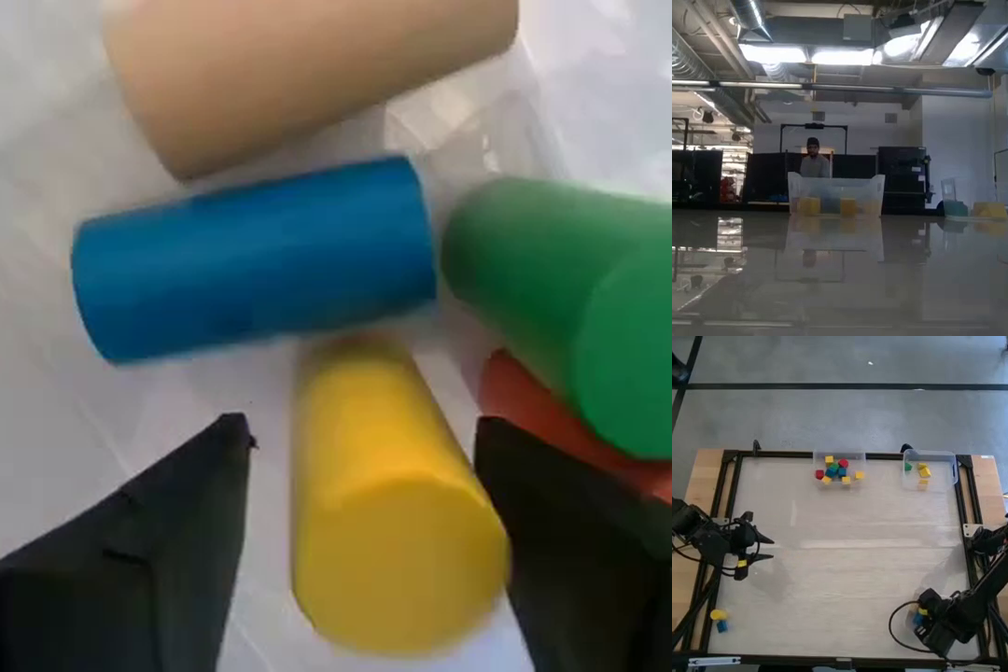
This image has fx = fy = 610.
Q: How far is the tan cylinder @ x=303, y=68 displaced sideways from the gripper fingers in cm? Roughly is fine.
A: left: 1 centimeter
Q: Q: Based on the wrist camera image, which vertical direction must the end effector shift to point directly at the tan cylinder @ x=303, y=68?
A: up
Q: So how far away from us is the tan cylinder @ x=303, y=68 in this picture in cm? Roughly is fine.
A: approximately 9 centimeters
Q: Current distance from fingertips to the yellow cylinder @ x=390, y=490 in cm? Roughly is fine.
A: approximately 4 centimeters
